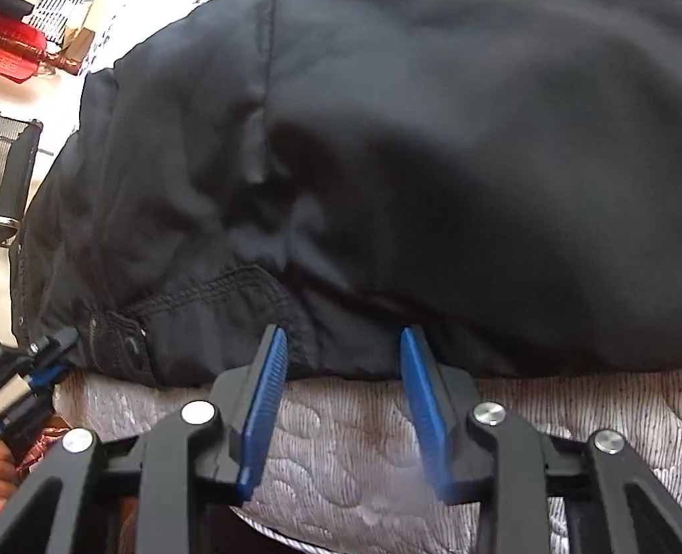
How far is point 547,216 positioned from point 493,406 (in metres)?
0.047

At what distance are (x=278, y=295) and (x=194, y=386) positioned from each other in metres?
0.079

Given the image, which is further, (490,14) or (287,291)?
(287,291)

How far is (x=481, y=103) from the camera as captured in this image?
0.328ft

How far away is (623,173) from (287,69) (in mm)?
127

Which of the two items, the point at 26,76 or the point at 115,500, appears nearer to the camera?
the point at 115,500

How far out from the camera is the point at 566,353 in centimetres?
9.4

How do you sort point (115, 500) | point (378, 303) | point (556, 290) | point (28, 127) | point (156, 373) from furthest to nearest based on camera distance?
point (28, 127) > point (156, 373) > point (378, 303) > point (556, 290) > point (115, 500)

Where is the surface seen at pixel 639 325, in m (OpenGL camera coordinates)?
(0.072, -0.014, -0.079)

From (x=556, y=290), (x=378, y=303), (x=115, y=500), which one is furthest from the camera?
(x=378, y=303)

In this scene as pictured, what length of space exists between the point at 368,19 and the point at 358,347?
0.388 ft

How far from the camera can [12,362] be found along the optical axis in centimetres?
22.9

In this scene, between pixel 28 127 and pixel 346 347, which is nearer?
pixel 346 347

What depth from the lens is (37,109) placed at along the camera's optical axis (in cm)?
158.7

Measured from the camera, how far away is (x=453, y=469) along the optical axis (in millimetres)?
69

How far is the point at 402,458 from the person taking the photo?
11.9 cm

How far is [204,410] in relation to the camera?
8.0cm

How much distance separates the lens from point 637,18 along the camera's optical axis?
78mm

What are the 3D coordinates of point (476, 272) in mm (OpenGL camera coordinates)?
(36, 1, -106)

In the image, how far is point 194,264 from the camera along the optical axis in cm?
18.0

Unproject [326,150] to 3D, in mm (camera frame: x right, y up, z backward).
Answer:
(-5, 42, -130)

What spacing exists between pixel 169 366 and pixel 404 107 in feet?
0.530

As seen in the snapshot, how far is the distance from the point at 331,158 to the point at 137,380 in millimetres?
178
